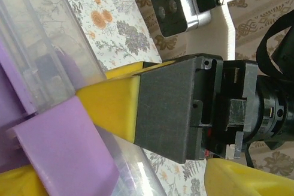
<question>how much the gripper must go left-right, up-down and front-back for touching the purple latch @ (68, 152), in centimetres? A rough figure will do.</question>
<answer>2 left / 1 up / 0 forward</answer>
